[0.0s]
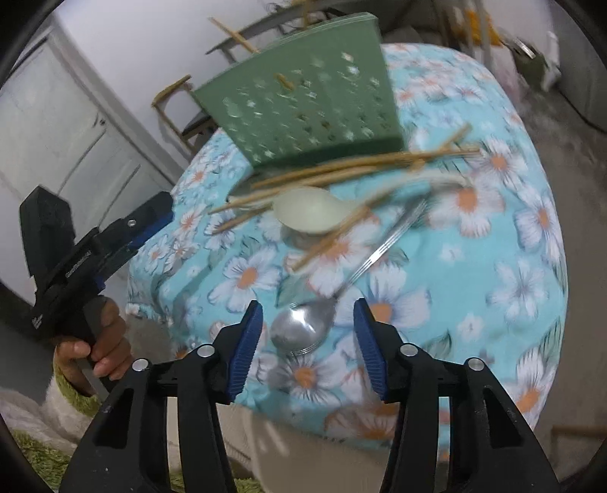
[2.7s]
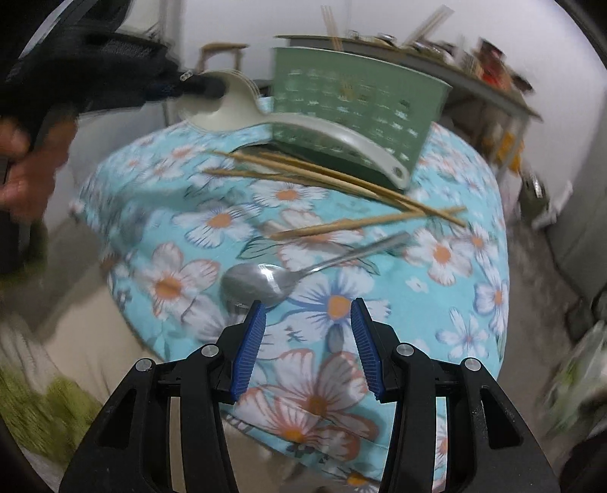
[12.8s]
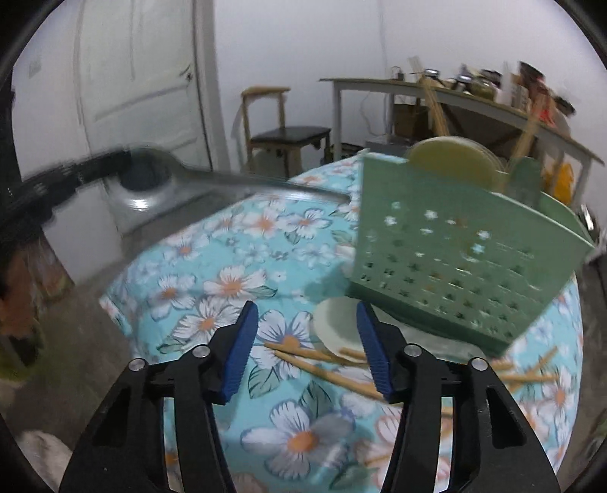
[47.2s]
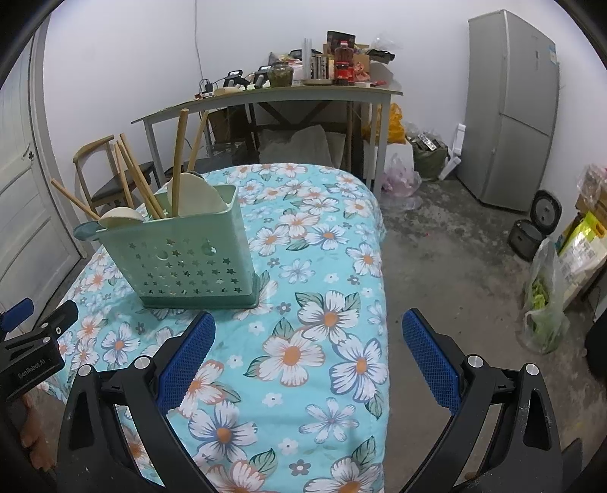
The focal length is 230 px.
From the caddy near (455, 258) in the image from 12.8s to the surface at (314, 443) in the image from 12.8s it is 15.9 cm.
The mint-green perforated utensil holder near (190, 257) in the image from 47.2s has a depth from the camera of 22.1 cm.
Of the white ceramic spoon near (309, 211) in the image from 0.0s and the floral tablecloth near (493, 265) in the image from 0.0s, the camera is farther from the white ceramic spoon.
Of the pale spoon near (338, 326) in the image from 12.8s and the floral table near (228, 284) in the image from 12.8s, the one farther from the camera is the floral table.
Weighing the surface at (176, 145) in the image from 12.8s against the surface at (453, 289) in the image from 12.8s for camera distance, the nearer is the surface at (453, 289) in the image from 12.8s.
